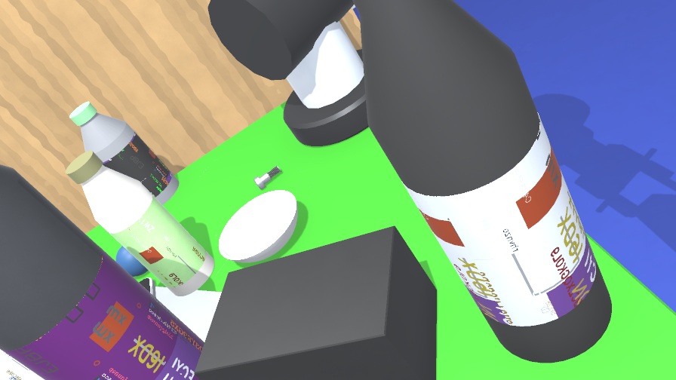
Depth to the bowl near (259, 228), please.
It's 24.5 inches away.
Between point (80, 317) and the bolt near (265, 177), which is further from where the shot was taken?
I think the bolt near (265, 177).
How far away from the viewer does the bottle near (142, 225) sit?
Around 21.9 inches.
I'd like the distance from the camera to point (176, 255).
Roughly 23.0 inches.
